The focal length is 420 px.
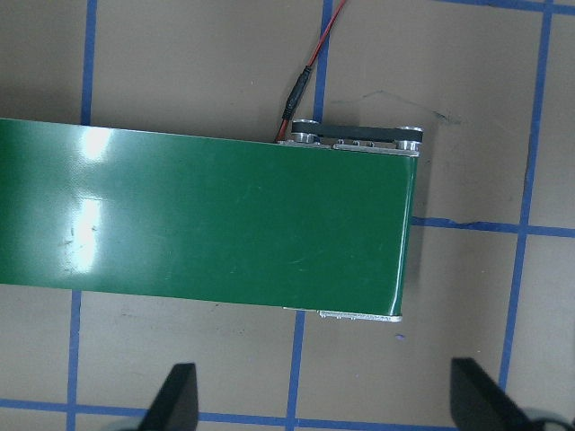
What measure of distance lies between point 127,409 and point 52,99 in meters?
0.345

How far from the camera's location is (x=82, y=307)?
17.75 inches

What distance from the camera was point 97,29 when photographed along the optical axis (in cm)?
42.6

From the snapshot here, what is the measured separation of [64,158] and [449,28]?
0.406 m

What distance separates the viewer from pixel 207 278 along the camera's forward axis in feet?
1.285

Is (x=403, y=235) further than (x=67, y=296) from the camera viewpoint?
No

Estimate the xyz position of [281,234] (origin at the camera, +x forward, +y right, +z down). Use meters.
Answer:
(0.389, -0.009, 0.019)

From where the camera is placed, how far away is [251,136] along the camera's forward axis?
0.441 m

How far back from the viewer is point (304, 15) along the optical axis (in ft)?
1.417

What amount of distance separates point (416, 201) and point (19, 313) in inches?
17.67

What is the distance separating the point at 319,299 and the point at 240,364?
138 mm

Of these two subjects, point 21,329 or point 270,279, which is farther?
point 21,329

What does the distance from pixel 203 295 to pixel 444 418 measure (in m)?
0.315

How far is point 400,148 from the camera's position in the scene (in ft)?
1.286

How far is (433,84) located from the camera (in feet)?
1.454

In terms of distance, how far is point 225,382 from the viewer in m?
0.464

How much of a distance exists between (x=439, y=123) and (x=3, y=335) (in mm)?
527

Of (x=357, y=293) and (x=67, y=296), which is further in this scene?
(x=67, y=296)

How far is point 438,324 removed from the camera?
0.467m

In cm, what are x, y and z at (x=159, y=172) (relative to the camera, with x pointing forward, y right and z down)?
(38.1, -12.1, -3.9)

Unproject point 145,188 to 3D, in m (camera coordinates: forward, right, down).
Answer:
(0.383, -0.135, -0.025)
